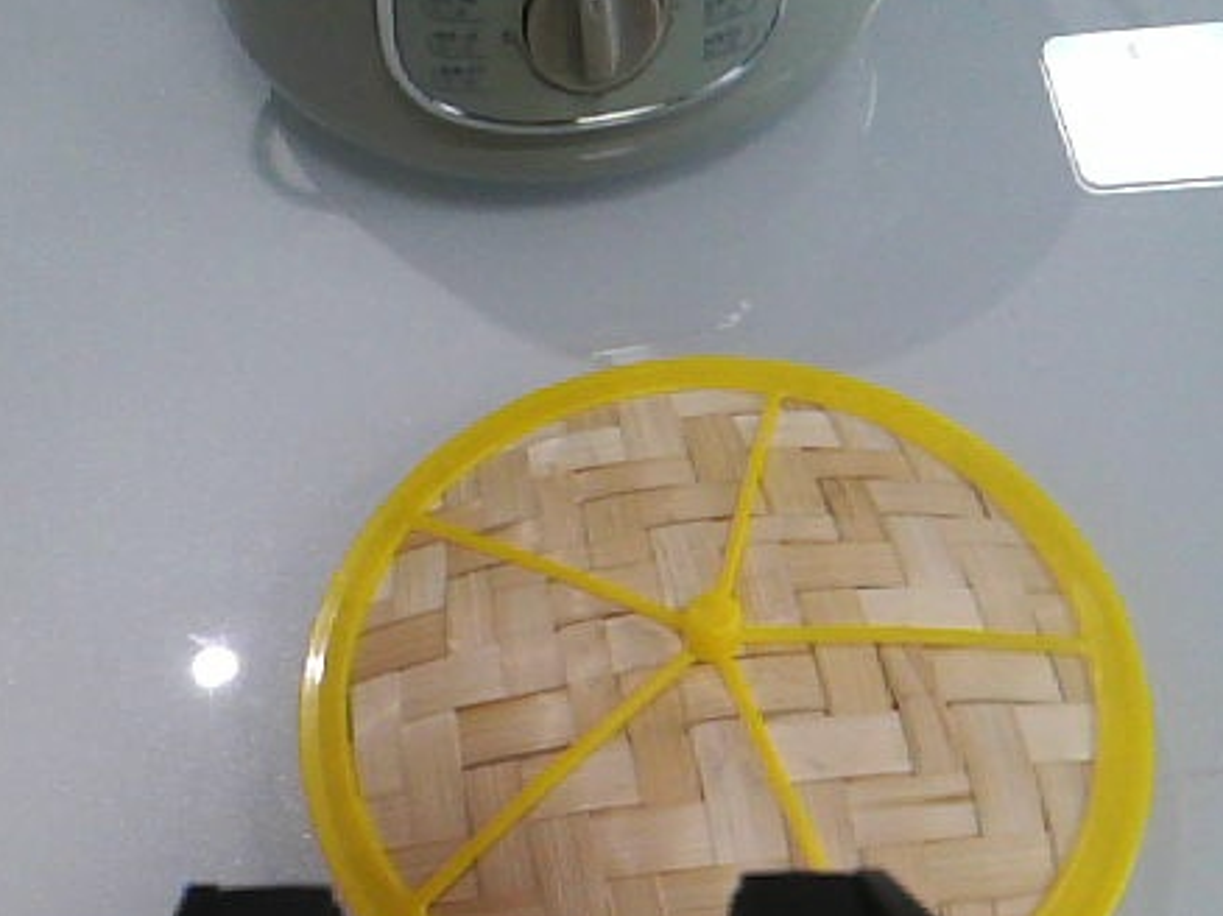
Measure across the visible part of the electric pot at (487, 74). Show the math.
True span ≈ 18.3 cm
Opposite edges: (272, 75), (816, 75)
Apparent span = 816 - 272 = 544 px
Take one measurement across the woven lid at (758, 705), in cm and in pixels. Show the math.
True span ≈ 21.8 cm
Opposite edges: (337, 868), (1100, 574)
Apparent span = sqrt((1100 - 337)^2 + (868 - 574)^2) = 818 px
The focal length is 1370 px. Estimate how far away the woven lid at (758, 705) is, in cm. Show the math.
Distance = focal length * true span / apparent span = 1370 * 21.8 / 818 = 36.5 cm
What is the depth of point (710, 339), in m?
0.453
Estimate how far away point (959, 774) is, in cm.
33.7
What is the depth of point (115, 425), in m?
0.452
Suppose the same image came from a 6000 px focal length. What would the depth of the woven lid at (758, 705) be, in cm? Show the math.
Distance = focal length * true span / apparent span = 6000 * 21.8 / 818 = 159.9 cm
